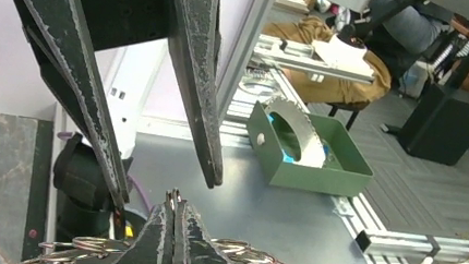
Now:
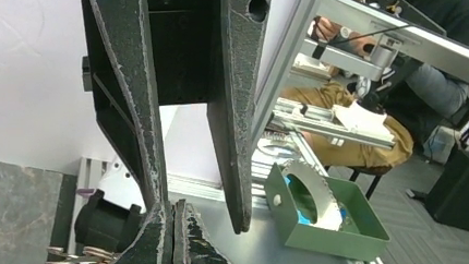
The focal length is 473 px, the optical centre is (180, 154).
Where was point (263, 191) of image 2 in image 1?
[245, 130]
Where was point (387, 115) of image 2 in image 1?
[367, 49]
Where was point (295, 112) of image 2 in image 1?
[274, 49]
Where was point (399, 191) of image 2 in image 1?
[374, 126]
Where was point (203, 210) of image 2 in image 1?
[186, 151]
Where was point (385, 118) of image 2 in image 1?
[365, 52]
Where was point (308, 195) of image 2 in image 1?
[291, 133]
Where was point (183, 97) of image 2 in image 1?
moved
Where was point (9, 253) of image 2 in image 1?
out of view
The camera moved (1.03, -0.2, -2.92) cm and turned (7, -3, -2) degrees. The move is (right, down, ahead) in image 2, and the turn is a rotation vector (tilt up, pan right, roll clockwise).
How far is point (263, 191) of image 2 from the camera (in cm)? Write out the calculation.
Same point in image 1: (245, 130)
Lens distortion: small
Without the rotation = (245, 130) rotated by (-7, 3, 2) degrees = (270, 191)
Parallax in x = 270 - 263 = 7 px, too small to triangulate
Estimated depth ~ 98.9 cm
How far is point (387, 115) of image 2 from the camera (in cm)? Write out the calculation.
Same point in image 1: (367, 49)
Lens distortion: small
Without the rotation = (367, 49) rotated by (-7, 3, 2) degrees = (395, 114)
Parallax in x = 395 - 387 = 8 px, too small to triangulate
Estimated depth ~ 154.4 cm
